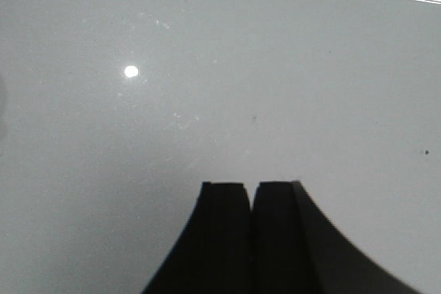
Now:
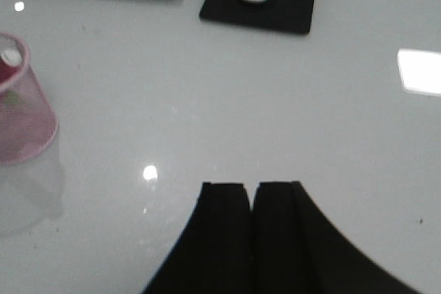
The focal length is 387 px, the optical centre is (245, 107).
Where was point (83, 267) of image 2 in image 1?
[31, 202]
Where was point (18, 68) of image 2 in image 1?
out of view
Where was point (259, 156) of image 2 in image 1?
[245, 74]
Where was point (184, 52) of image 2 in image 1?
out of view
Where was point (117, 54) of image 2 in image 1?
out of view
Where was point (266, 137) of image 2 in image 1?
[253, 51]
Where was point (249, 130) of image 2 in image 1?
[233, 42]
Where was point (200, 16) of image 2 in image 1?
out of view
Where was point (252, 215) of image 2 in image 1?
on the gripper
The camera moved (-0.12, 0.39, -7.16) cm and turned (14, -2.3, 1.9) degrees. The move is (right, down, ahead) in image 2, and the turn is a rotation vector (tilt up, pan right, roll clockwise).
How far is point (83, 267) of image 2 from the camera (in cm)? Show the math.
Match in image 1: (31, 202)
Lens distortion: small
Without the rotation = (31, 202) rotated by (-14, 2.3, -1.9) degrees = (36, 315)
Disparity in y = 315 − 267 = 48 px
Pixels from centre = 315 − 107 = 208 px
Depth = (focal length × move down − pixels from centre × move ahead) / disparity = (387 × 0.39 − 208 × (-7.16)) / 48 = (150.93 − (-1489.28)) / 48 = 1640.21 / 48 = 34.2 cm
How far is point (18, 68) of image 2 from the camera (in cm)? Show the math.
Match in image 1: out of view, so can't triangulate
Estimated depth ≈ 34.4 cm
